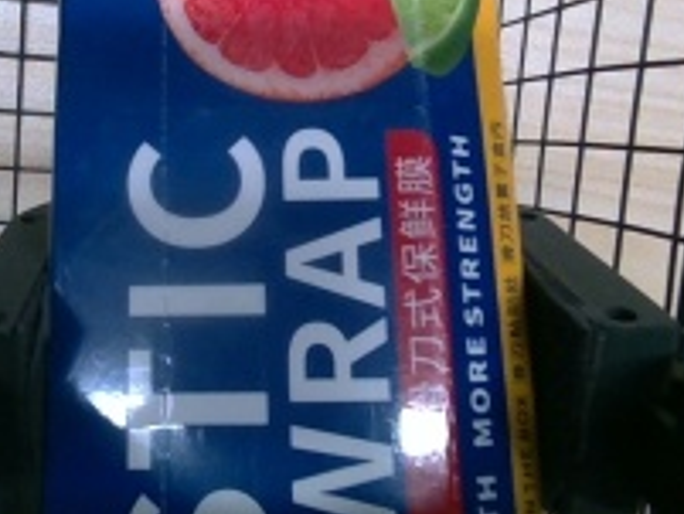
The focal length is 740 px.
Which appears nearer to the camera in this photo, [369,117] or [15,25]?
[369,117]

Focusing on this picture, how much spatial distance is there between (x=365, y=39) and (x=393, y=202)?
0.016 metres

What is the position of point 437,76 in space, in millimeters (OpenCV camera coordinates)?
(9, -18, 76)

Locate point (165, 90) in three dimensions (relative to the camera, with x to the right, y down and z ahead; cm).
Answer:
(-1.7, -1.6, 7.0)

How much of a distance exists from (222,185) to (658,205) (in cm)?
16.4

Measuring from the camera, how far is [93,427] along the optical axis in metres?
0.068

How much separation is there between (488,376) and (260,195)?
0.028 m

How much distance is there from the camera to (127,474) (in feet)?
0.224

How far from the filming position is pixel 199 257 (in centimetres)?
7.0

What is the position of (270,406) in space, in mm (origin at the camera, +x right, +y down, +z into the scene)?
(-7, 14, 71)

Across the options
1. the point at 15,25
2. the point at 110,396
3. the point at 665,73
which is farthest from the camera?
the point at 665,73

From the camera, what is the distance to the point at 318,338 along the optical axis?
0.072m

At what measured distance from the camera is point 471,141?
0.252 feet

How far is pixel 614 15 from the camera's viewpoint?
0.194 m

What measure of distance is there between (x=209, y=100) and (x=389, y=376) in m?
0.032

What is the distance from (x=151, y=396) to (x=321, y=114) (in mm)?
32

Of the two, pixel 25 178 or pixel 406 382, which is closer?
pixel 406 382

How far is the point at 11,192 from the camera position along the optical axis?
0.522 feet

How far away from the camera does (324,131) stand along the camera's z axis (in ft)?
0.240

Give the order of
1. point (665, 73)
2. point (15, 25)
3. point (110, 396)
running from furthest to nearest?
point (665, 73) > point (15, 25) > point (110, 396)

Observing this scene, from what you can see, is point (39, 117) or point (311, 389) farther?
point (39, 117)

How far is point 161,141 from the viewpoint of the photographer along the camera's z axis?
0.070m
